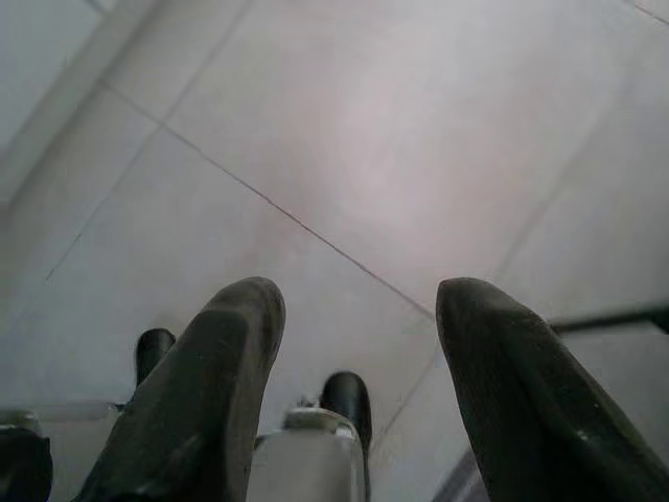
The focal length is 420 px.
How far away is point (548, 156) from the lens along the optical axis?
0.610m

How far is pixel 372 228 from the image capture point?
606 millimetres

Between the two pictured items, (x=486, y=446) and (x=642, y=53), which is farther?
(x=642, y=53)

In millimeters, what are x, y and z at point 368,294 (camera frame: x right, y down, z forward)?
(48, 69, 598)

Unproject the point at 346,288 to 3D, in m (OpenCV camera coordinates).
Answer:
(0.017, 0.060, 0.601)

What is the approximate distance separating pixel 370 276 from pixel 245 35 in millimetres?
415

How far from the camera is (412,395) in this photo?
585 millimetres

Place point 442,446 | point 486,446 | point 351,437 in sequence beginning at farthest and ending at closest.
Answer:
point 442,446 > point 351,437 > point 486,446

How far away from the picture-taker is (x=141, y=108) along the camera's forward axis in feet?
2.121

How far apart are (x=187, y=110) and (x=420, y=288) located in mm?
436

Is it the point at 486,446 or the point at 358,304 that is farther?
the point at 358,304

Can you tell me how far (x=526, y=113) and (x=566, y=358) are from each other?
0.639 metres

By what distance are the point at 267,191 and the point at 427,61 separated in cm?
30.5

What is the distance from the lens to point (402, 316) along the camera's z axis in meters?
0.593

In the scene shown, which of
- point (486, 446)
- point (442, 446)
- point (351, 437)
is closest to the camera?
point (486, 446)

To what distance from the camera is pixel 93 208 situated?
634mm

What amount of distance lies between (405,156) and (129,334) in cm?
47.4

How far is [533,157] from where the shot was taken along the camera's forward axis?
0.610 m

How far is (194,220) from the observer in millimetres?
623

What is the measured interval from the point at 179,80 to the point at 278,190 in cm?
23.6

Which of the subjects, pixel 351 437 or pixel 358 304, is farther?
pixel 358 304

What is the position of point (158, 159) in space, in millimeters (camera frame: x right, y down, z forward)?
(-265, -129, 636)

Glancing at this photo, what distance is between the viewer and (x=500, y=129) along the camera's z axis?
24.17 inches
